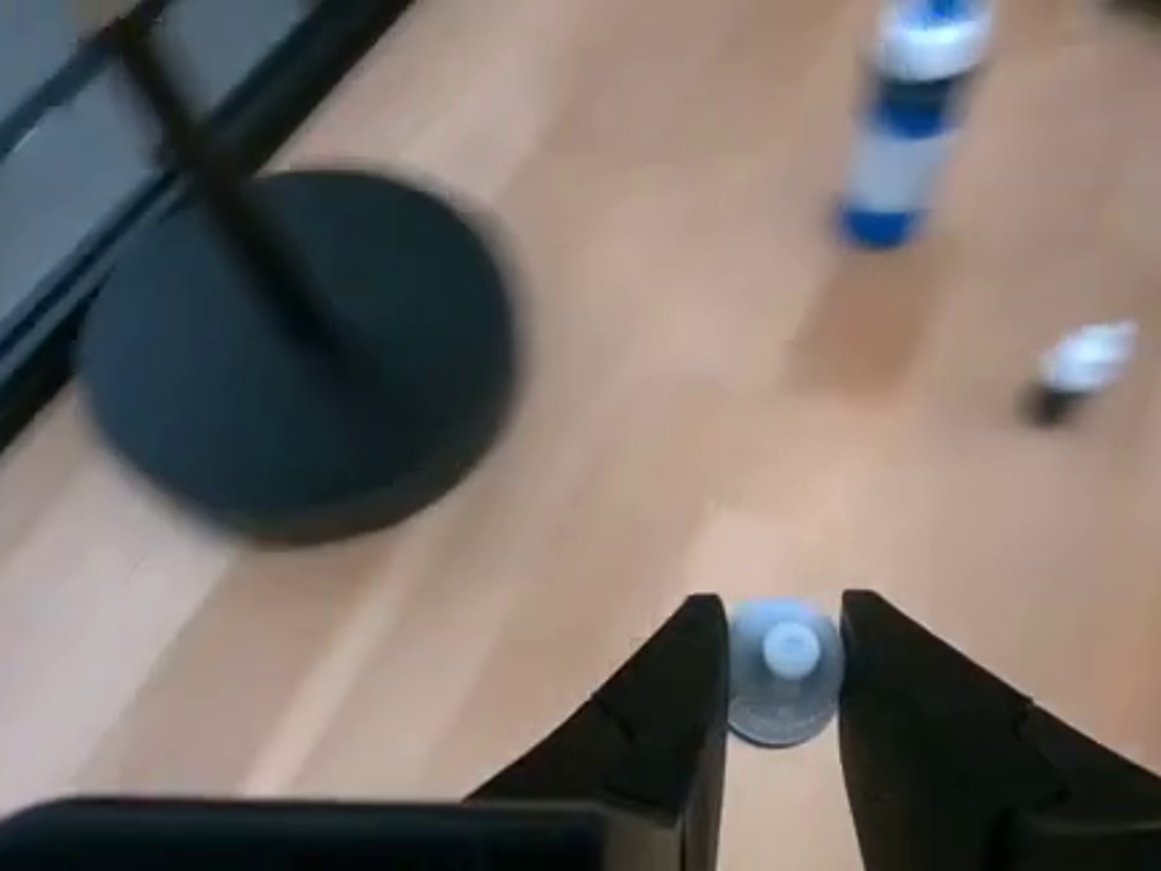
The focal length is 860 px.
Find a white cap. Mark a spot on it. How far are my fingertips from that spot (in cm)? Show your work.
Where the fingertips would meet: at (759, 636), depth ≈ 11.0 cm
White cap: at (928, 49), depth ≈ 28.0 cm
Ahead = object depth − fingertip depth = 28.0 − 11.0 = 17.0 cm
Right of the fingertips ≈ 7.1 cm
Down from the fingertips ≈ -16.2 cm
Straight-line distance = √(ahead² + right² + down²) = √(17.0² + 7.1² + (-16.2)²) = 24.5 cm
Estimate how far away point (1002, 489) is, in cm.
31.4
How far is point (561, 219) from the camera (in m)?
0.361
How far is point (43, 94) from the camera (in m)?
1.162
